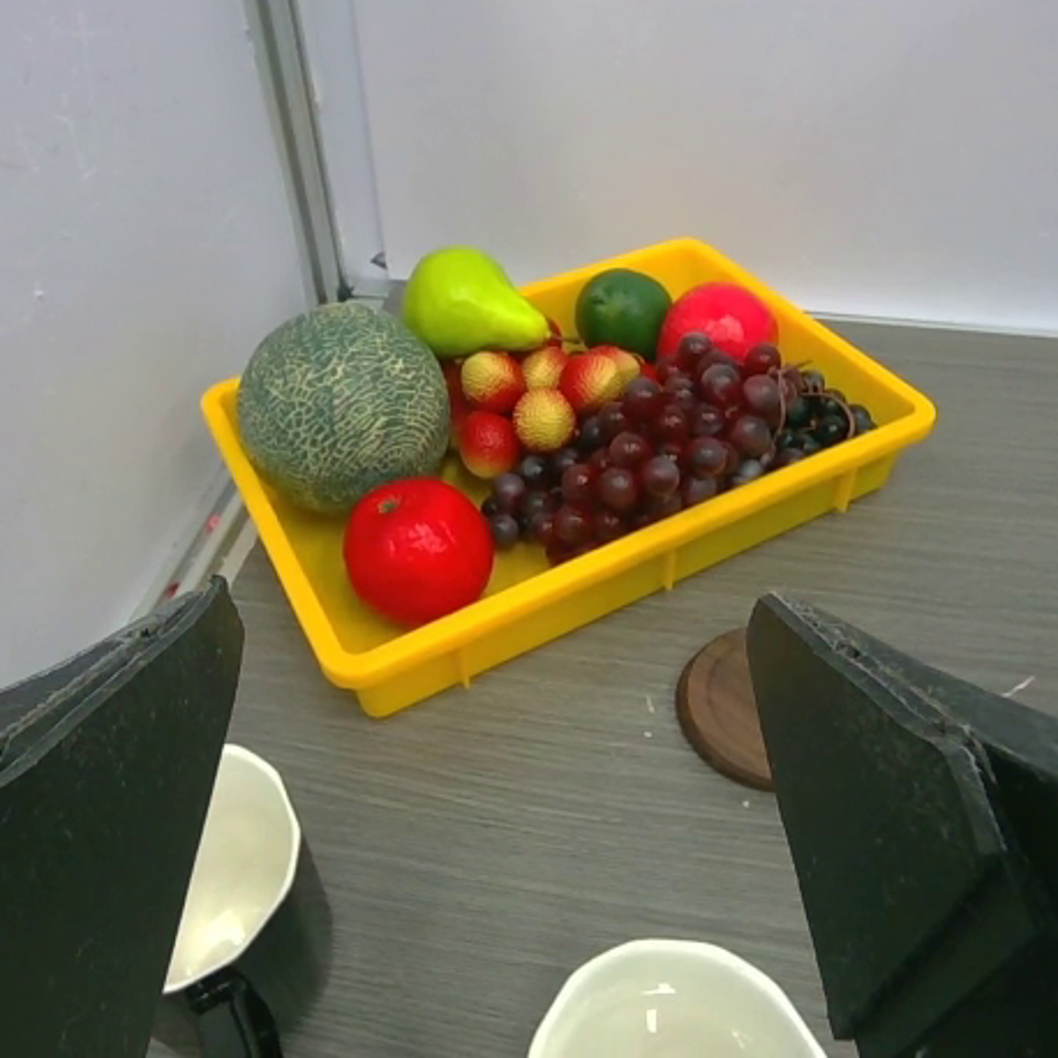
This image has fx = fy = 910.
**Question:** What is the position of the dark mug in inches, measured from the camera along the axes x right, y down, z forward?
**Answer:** (-3.3, 5.6, 11.1)

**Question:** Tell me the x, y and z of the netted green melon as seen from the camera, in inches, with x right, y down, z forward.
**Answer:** (-3.6, -2.1, 18.4)

